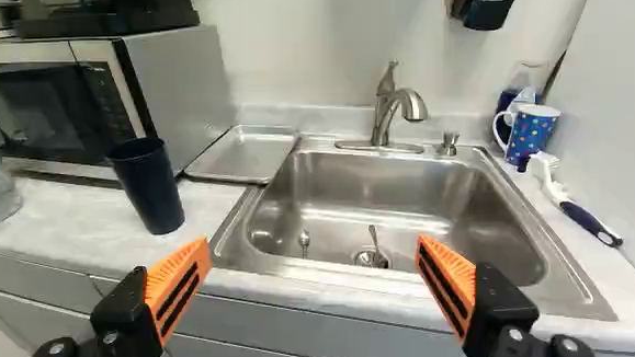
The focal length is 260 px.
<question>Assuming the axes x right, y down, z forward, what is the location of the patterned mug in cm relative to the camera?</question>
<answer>(53.1, -15.0, 61.0)</answer>
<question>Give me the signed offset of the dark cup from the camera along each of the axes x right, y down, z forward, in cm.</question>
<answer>(-26.8, -3.0, 41.0)</answer>
